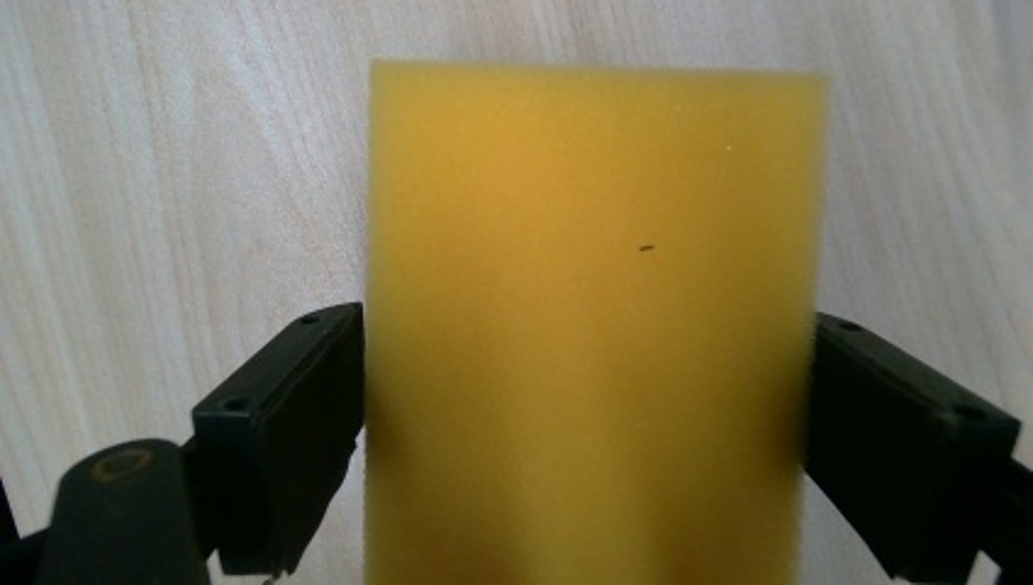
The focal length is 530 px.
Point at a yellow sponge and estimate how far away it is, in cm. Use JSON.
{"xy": [593, 196], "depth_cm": 6.8}
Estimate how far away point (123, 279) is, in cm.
11.6
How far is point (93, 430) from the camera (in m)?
0.118
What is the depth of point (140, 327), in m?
0.116
